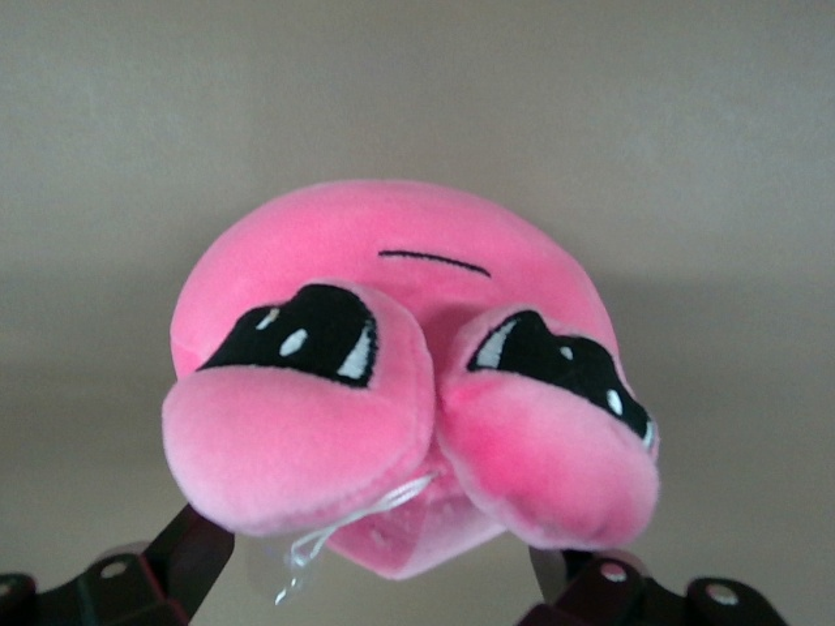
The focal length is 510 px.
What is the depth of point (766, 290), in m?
0.288
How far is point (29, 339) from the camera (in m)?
0.277
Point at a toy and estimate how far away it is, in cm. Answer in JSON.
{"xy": [381, 335], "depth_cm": 12.7}
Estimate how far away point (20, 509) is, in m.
0.299
